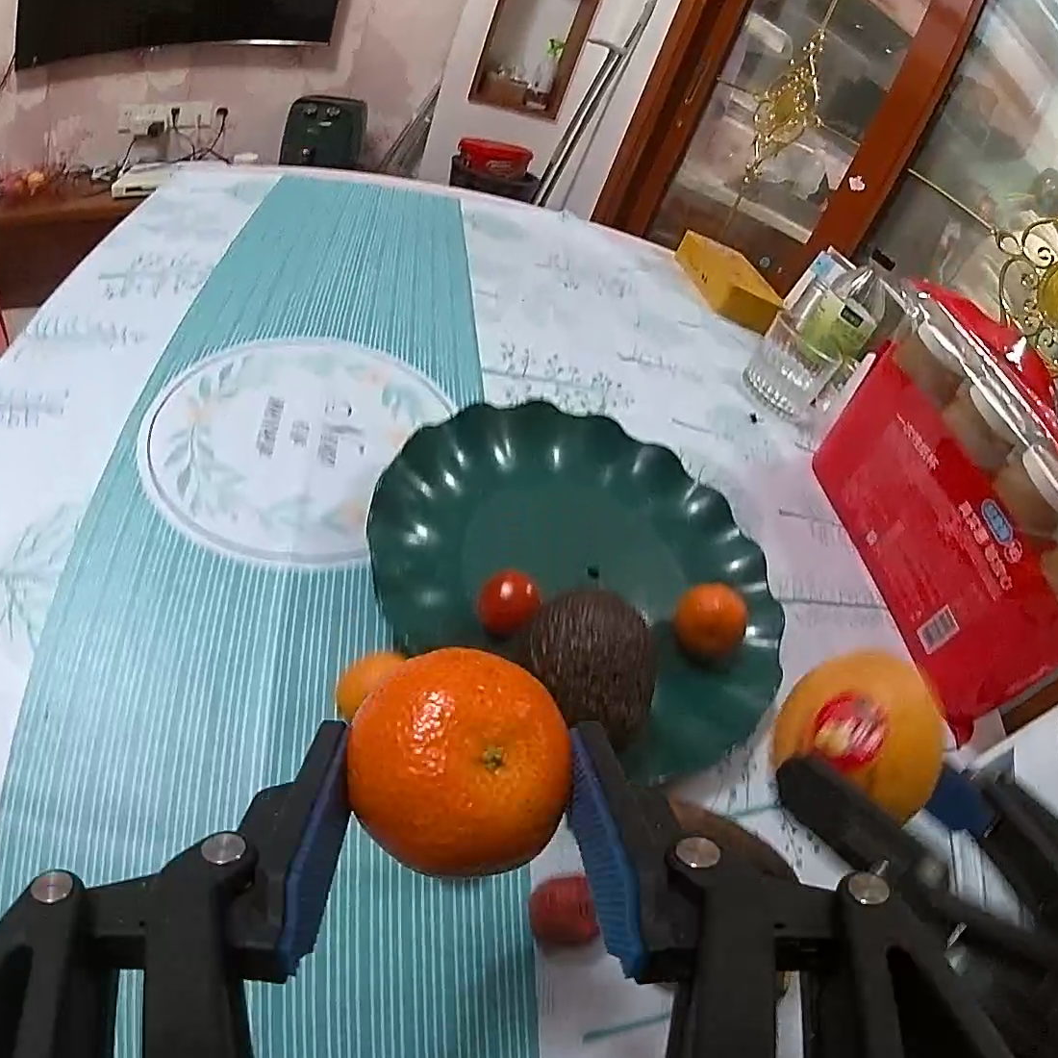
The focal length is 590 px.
Input: Would the dark avocado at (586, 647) need a longer hook than the tangerine at (457, 746) to pull it in to the camera?
Output: yes
Input: A time-of-flight sensor at the camera times light round trips. Which gives the shorter round trip: the dark avocado or the tangerine at (457, 746)?
Output: the tangerine
